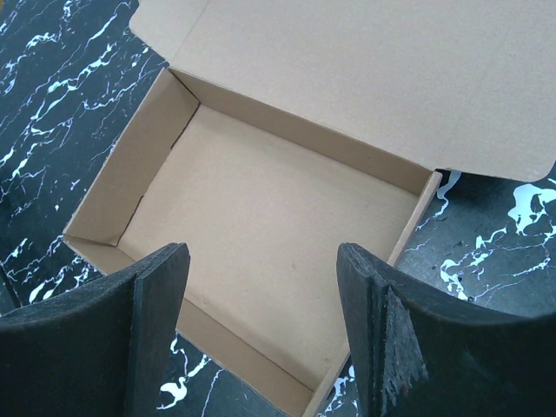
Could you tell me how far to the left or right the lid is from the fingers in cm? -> right 12.3
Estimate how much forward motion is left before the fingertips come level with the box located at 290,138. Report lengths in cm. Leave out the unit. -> 17.4
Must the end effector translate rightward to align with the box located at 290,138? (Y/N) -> Y
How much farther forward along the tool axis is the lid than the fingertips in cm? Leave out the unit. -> 13.4
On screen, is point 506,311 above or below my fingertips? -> below
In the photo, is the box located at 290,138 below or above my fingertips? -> above
